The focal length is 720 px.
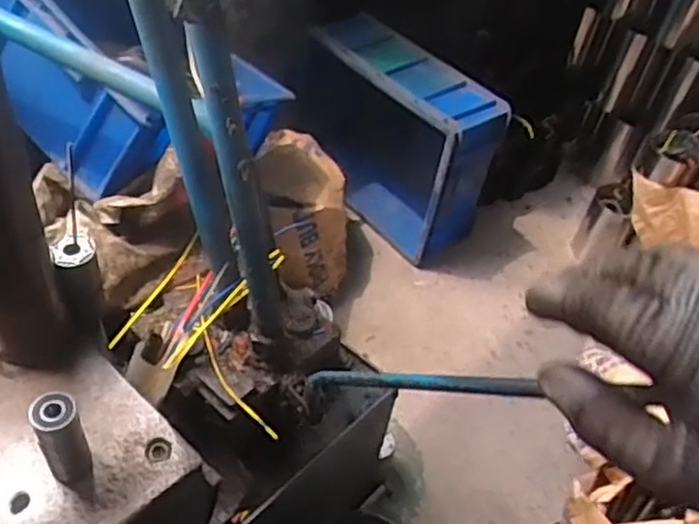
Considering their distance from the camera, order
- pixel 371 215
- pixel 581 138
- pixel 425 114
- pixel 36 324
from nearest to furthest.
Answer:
pixel 36 324, pixel 425 114, pixel 371 215, pixel 581 138

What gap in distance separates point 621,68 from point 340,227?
2.224ft

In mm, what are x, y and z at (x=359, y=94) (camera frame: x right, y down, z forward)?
(13, -301, 1317)

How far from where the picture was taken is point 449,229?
1.29 meters

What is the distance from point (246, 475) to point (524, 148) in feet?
3.02

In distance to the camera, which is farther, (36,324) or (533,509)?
(533,509)

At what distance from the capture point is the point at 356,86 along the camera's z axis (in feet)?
4.30

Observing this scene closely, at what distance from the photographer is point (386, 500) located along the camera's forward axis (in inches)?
39.34

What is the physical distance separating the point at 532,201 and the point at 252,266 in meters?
1.00

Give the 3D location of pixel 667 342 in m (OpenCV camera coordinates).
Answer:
(0.118, 0.031, 0.282)

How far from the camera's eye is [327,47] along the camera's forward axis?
1.23 meters

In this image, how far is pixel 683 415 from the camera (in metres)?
0.29

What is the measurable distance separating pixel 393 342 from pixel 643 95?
2.335 ft

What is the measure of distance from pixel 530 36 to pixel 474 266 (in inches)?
19.60

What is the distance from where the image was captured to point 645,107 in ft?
4.83

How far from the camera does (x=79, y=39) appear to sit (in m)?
0.78

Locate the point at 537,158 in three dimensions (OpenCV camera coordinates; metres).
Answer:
(0.353, -0.197, 1.431)

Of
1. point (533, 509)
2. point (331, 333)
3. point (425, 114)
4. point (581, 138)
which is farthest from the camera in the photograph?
point (581, 138)

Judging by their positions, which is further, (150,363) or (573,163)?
(573,163)

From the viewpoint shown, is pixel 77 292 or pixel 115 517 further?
pixel 77 292

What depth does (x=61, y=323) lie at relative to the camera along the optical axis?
573 mm

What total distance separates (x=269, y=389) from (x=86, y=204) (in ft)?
0.97

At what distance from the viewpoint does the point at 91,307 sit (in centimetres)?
58.9
